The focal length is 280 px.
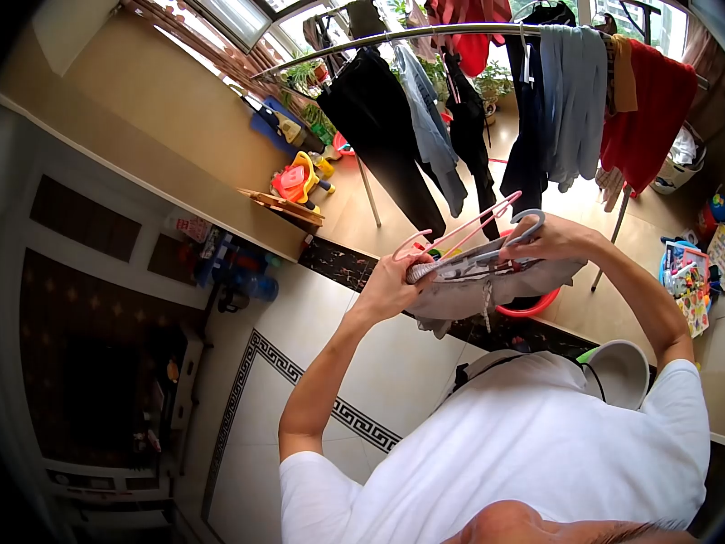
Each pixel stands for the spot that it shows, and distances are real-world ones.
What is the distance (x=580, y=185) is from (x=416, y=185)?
1255 mm

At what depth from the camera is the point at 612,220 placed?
115.2cm

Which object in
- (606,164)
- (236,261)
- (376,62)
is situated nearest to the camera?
(606,164)

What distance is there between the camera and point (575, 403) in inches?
9.00

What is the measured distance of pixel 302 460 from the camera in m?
0.287

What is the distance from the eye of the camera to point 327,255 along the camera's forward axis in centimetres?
205.0

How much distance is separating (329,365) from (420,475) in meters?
0.182

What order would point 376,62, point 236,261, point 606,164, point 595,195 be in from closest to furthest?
point 606,164
point 376,62
point 595,195
point 236,261

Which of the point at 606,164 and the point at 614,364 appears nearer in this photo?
the point at 606,164

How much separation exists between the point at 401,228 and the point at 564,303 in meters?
1.175

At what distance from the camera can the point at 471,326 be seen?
142.7 cm

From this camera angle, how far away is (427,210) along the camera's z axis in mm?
1295

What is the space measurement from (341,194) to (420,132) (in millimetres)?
1570

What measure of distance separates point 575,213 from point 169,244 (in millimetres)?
3111

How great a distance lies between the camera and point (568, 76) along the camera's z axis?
0.329 meters

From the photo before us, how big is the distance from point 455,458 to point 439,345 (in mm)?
1268

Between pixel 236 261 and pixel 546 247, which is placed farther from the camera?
pixel 236 261

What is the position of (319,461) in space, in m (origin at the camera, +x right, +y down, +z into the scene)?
(-0.059, 0.244, 0.295)

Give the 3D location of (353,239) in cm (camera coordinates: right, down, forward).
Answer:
(-6.4, -22.8, 195.5)

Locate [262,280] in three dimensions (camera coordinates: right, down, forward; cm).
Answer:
(-82.0, 7.2, 218.2)

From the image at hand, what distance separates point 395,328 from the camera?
1572 mm

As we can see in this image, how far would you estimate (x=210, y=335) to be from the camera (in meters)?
2.534

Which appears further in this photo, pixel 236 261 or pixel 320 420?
pixel 236 261
